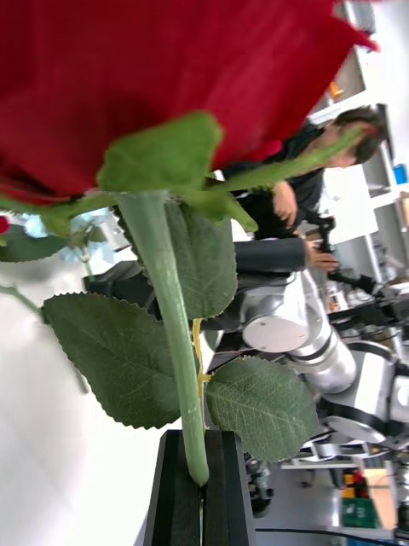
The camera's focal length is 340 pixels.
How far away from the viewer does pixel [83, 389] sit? about 44 centimeters
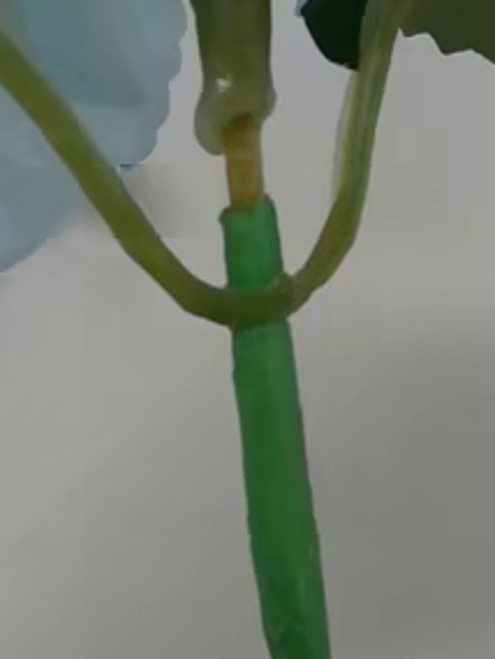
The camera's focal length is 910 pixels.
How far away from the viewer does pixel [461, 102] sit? about 31 centimeters
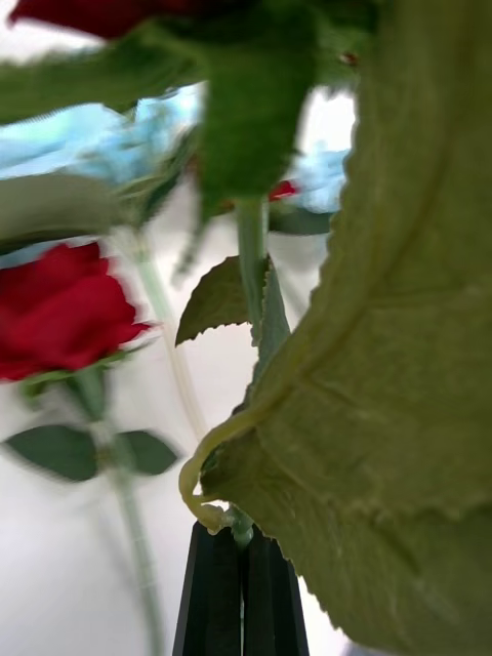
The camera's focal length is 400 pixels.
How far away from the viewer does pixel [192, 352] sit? about 32 centimeters
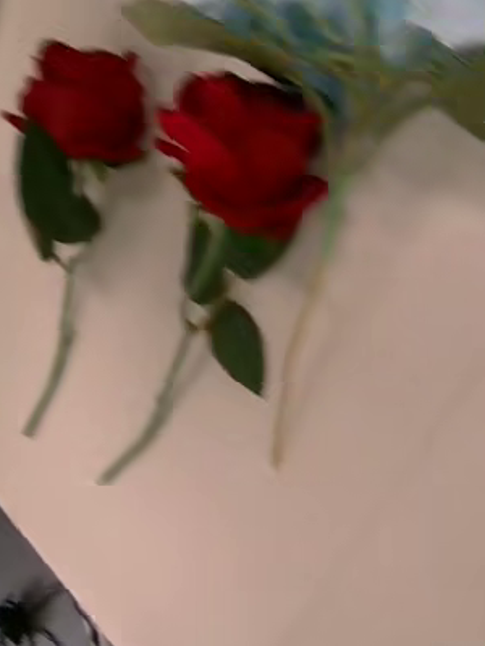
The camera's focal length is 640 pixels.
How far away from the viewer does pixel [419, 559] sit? about 32 centimeters
